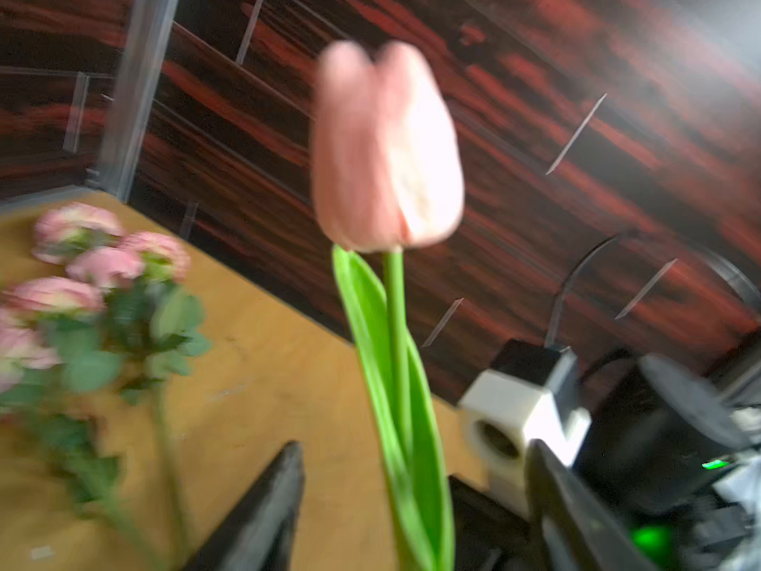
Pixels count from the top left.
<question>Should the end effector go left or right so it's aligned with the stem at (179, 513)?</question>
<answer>left</answer>
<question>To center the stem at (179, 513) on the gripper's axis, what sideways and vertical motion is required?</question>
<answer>left 19.2 cm and down 23.7 cm</answer>
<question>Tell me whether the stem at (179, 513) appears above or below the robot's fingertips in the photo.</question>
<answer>below</answer>
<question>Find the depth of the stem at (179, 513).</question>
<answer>around 30.7 cm</answer>
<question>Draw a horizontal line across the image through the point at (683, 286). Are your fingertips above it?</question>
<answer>no</answer>
